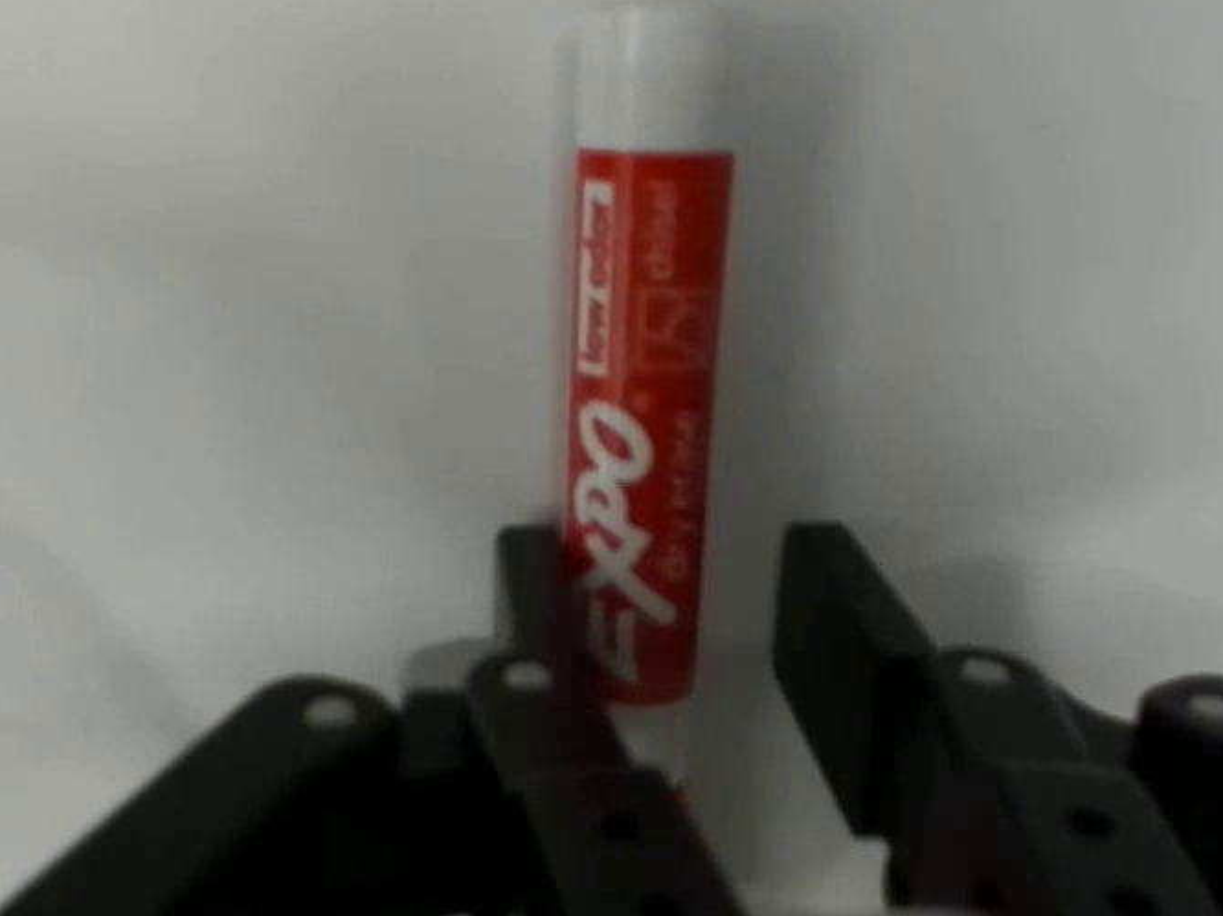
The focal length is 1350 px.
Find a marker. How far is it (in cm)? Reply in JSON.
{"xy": [650, 351], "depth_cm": 14.5}
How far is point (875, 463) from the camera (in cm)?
17.5
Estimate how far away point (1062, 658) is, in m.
0.182
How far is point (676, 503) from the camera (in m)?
0.150
